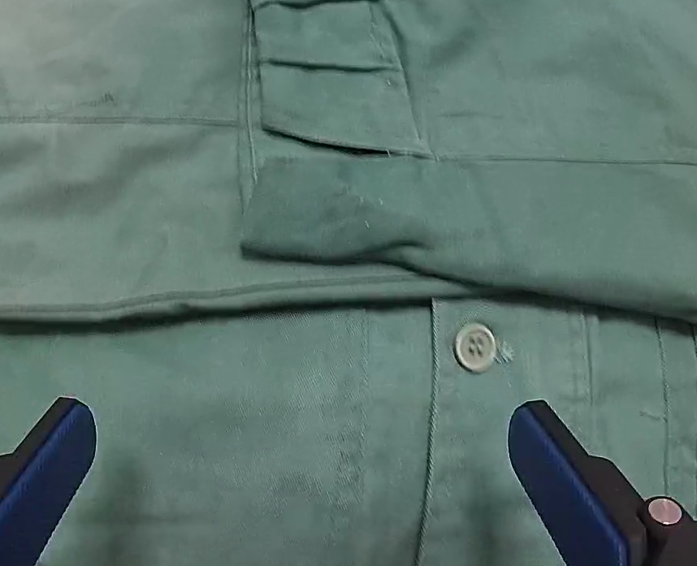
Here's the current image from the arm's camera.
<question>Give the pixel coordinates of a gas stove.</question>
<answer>I can't find the gas stove in this picture.</answer>
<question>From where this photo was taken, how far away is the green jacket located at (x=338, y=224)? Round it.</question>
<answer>15 cm</answer>
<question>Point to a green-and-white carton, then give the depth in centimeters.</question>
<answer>This image doesn't seem to have a green-and-white carton in it.</answer>
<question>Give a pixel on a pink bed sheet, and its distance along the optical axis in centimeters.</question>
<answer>I can't answer that: there isn't a pink bed sheet in the photo.</answer>
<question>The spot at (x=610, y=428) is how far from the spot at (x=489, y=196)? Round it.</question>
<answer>9 cm</answer>
